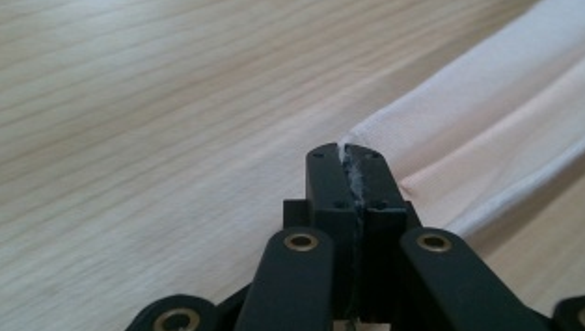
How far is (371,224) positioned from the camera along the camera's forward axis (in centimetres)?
7.8

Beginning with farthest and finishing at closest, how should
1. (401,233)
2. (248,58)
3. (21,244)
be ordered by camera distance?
(248,58) > (21,244) > (401,233)

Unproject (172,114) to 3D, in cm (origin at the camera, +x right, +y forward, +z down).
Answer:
(-3.6, 12.4, -1.5)

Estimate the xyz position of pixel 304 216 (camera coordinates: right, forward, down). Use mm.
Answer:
(3, 90, 11)

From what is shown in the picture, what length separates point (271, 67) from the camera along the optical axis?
140 millimetres

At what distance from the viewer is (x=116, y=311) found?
95 millimetres

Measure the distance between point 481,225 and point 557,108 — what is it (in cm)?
7.0

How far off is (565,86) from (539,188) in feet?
0.175

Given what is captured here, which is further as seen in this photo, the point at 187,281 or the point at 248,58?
the point at 248,58

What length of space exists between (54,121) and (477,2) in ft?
0.585

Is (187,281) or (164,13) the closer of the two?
(187,281)

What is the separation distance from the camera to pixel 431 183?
0.118 meters

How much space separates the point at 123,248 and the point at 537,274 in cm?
12.0

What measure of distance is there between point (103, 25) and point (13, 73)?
0.031 meters

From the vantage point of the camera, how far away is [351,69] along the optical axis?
147mm

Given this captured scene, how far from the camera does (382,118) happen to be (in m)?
0.123

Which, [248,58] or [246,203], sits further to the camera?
[248,58]

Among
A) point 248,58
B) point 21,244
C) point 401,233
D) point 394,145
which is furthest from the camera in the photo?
point 248,58

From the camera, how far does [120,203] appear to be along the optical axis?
10.7 cm

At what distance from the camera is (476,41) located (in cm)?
17.0

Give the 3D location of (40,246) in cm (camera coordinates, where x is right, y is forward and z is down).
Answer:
(-6.1, 9.8, 2.0)

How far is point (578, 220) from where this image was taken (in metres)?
0.135

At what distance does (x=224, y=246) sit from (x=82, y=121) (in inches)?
2.15
